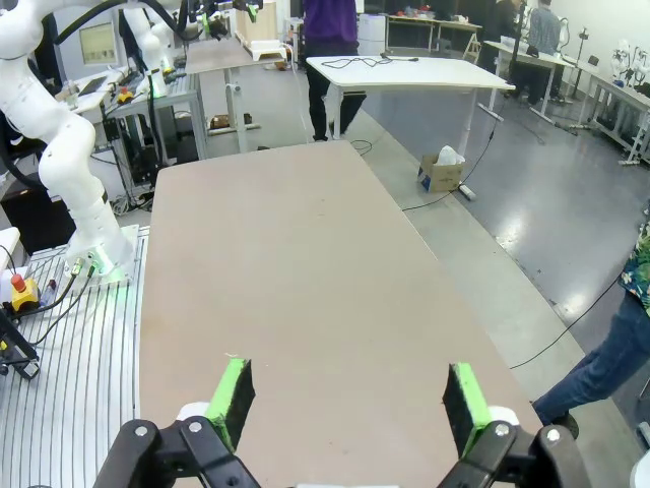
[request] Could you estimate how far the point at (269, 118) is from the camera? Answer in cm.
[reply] That's 351.6 cm.
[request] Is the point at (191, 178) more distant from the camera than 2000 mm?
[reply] no
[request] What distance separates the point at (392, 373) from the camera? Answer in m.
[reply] Around 0.557 m.
